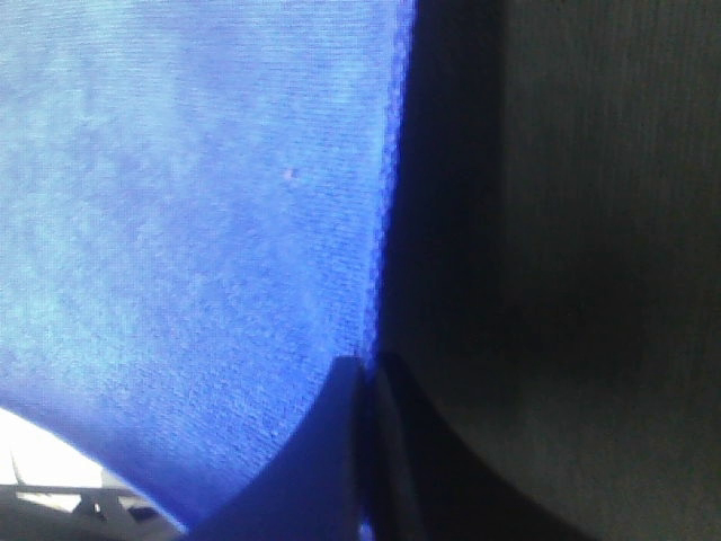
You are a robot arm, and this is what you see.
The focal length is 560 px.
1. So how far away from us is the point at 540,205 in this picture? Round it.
Around 12 centimeters
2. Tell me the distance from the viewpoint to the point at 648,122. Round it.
Around 11 centimeters
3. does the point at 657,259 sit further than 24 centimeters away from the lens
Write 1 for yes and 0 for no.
0
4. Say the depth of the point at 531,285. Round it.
Around 13 centimeters
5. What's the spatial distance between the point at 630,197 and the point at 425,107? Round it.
Around 5 centimeters
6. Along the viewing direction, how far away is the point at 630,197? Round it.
Around 11 centimeters
